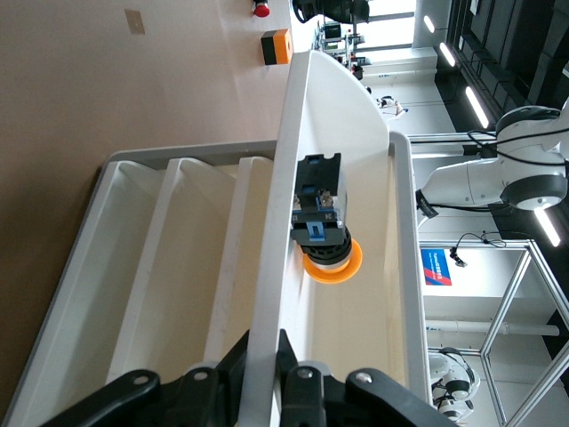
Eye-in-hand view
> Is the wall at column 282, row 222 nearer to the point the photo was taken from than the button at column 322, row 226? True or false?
True.
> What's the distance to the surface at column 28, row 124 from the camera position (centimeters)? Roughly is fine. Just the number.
26
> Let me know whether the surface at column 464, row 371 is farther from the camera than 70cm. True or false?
True.
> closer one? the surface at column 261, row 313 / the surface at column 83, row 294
surface at column 261, row 313
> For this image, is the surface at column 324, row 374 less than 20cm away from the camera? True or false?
True.
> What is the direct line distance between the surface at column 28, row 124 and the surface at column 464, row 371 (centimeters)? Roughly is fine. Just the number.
172
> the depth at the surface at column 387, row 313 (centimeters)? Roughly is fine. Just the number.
27
